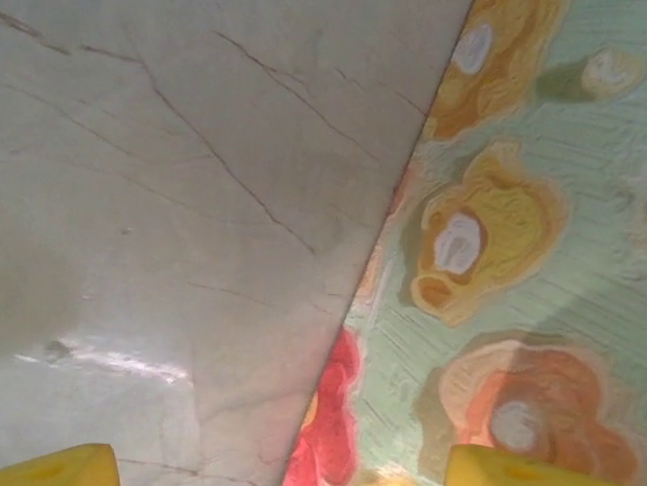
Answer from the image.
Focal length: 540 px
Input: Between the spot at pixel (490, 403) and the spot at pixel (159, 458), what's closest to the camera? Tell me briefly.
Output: The spot at pixel (490, 403) is nearer the lens.
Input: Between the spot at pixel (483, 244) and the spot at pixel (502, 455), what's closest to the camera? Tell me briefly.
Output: The spot at pixel (502, 455) is nearer the lens.
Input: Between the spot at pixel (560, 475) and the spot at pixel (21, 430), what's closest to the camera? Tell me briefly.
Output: The spot at pixel (560, 475) is nearer the lens.
